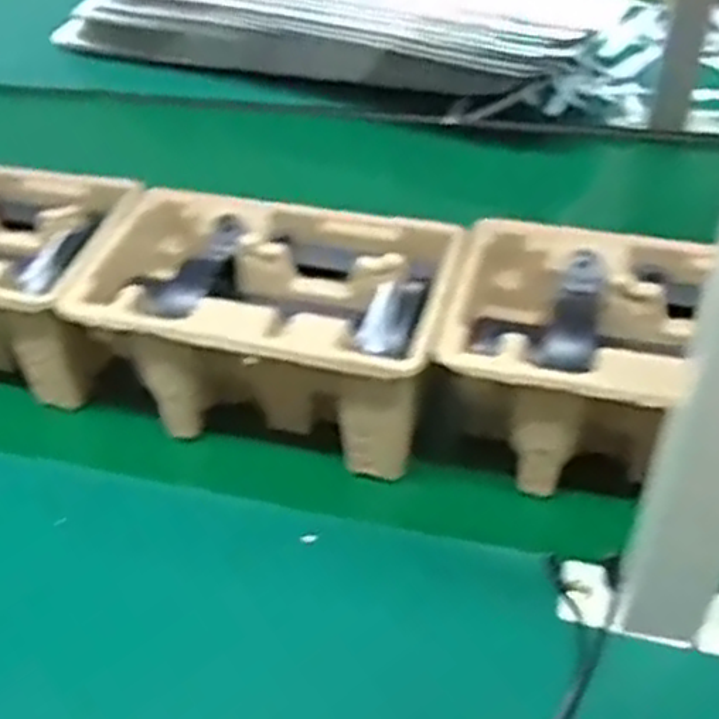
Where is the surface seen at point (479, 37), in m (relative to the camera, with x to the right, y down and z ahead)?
(0.107, -0.292, 0.898)

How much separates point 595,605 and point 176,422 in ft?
0.912

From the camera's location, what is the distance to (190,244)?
658 millimetres

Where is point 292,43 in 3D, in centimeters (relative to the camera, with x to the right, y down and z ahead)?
(-7.0, -32.4, 99.2)

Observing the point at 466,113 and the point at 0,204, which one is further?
the point at 466,113

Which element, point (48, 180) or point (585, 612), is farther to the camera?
point (48, 180)

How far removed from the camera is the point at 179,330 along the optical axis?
552 mm

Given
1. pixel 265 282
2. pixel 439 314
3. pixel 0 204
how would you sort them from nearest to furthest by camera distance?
pixel 439 314 → pixel 265 282 → pixel 0 204

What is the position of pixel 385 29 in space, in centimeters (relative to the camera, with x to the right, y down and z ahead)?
(2.3, -31.3, 92.8)

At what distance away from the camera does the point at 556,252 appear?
0.616 meters

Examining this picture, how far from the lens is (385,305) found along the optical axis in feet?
1.947

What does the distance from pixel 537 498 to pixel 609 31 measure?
618mm

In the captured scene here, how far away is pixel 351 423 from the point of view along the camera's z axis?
583 mm

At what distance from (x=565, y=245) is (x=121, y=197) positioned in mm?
300

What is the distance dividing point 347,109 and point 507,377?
0.549m

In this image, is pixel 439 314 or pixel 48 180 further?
pixel 48 180

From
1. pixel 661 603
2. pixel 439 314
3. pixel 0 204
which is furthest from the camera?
pixel 0 204

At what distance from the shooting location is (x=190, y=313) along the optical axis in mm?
567

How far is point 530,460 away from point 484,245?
0.450 ft

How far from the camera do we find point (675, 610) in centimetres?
49.7

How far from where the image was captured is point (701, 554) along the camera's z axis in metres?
0.469

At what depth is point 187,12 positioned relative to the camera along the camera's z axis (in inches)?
40.48

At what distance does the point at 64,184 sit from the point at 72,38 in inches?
18.04
